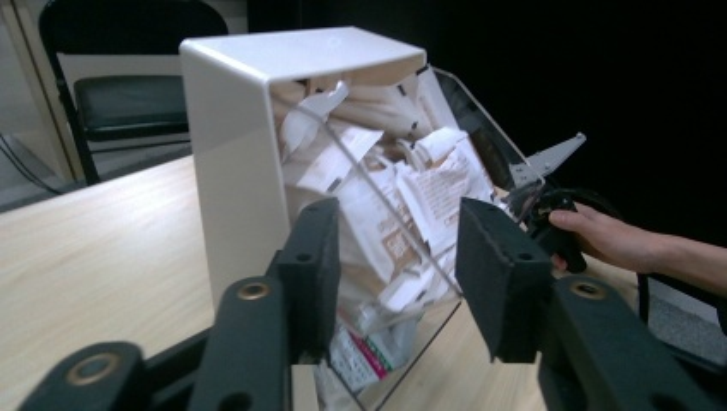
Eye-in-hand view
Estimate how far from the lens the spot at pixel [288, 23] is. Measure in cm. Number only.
141.4
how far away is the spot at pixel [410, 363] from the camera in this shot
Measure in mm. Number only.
342
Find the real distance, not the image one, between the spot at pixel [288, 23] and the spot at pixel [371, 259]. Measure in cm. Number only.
146.2
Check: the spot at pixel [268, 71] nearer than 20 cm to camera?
yes
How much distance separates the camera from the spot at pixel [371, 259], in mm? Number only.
176
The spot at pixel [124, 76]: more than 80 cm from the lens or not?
yes
